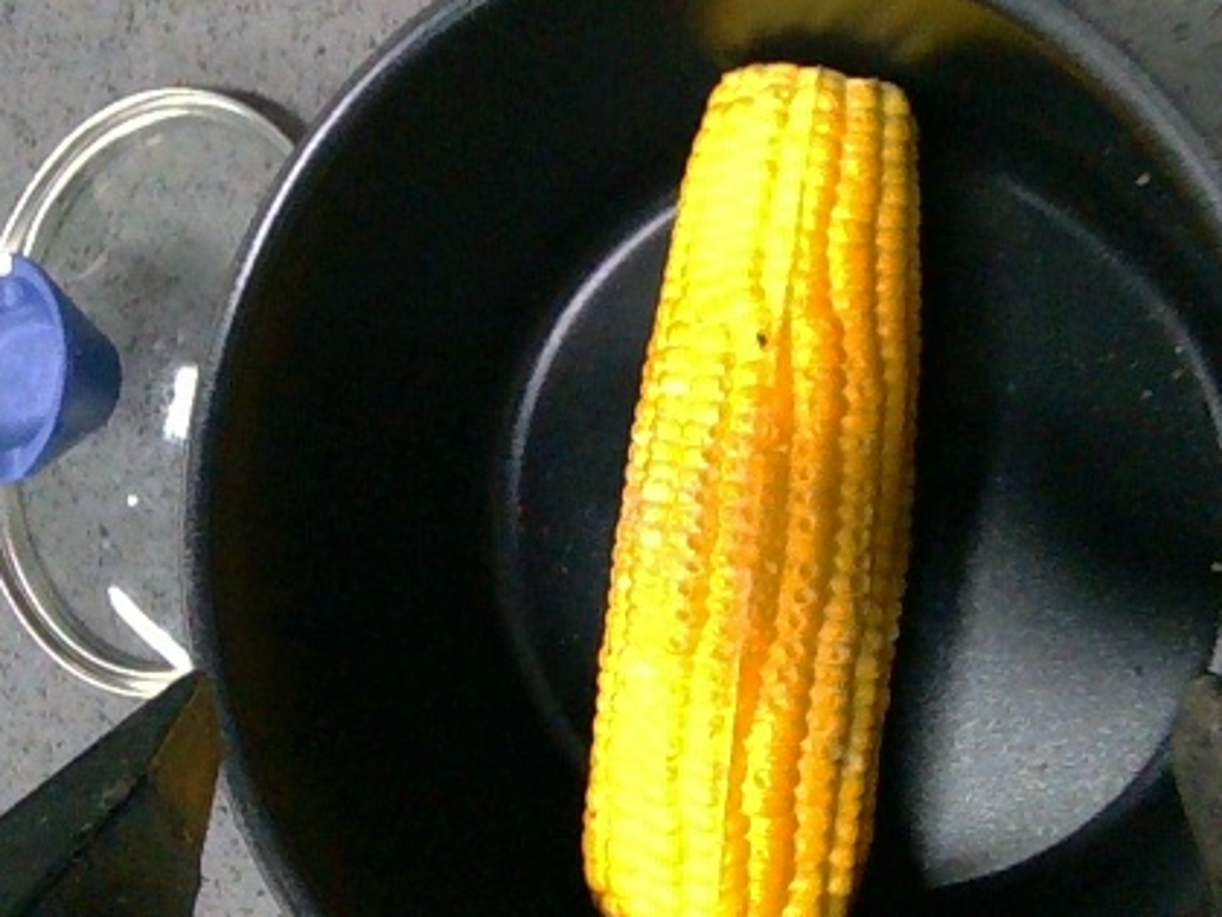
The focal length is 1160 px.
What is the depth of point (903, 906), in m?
0.208
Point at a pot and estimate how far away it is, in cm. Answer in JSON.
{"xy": [414, 414], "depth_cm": 24.3}
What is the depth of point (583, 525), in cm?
25.3
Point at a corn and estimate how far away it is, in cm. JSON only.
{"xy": [763, 528], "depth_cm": 18.5}
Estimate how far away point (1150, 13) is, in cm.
20.1
